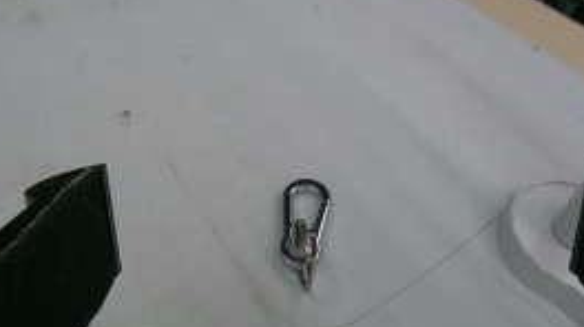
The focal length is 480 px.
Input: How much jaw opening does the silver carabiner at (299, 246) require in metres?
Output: 0.017 m.
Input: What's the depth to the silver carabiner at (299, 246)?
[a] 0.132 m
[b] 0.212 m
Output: b
